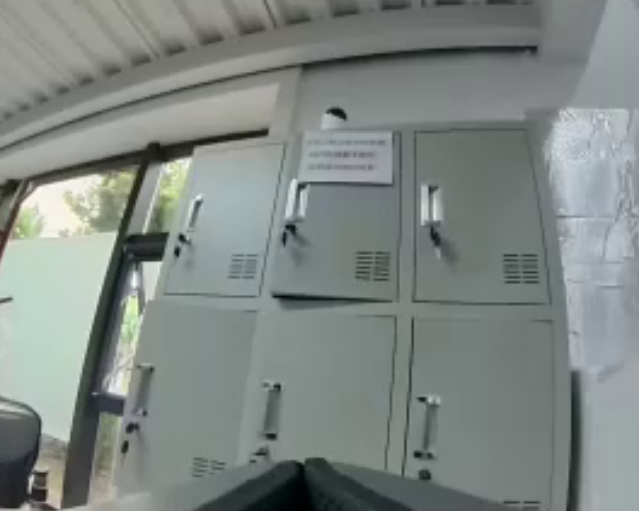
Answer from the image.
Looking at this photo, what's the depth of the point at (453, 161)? 80.5 cm
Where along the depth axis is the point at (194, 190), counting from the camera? 96.6 cm
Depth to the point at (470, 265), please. 69.9 cm
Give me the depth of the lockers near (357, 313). 71.2 cm
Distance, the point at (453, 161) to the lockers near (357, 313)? 41.3 cm
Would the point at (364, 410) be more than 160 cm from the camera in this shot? No
